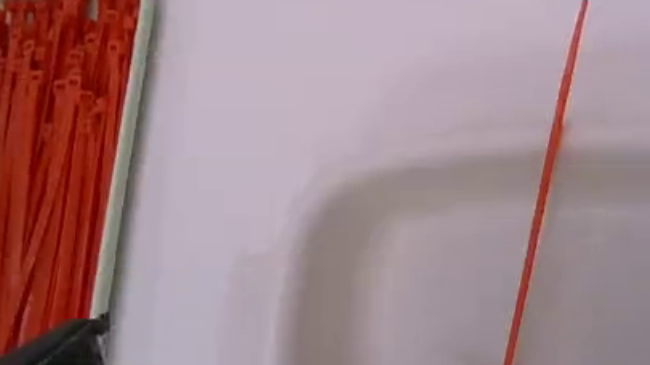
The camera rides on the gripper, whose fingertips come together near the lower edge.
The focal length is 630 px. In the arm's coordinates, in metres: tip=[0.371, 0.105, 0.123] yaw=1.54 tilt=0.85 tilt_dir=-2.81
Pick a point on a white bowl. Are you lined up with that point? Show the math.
White bowl: at (306, 276)
Going straight down, the gripper lands at: (570, 338)
Gap right in the picture ≈ -0.093 m
Gap up in the picture ≈ 0.024 m
Picture right, in the arm's axes = (cos(yaw), sin(yaw)) = (cos(1.54), sin(1.54)) = (0.031, 1.000)
Picture up, in the arm's axes = (-sin(yaw), cos(yaw)) = (-1.000, 0.031)
Move = gap right × picture right + gap up × picture up = -0.093 × (0.031, 1.000) + 0.024 × (-1.000, 0.031) = (-0.027, -0.092) m
New position = tip + move = (0.371, 0.105) + (-0.027, -0.092) = (0.344, 0.013) m
Length of the move = √((-0.027)² + (-0.092)²) = 0.096 m
Lined up (within 0.02 m)? 0.096 ≥ 0.02, so no
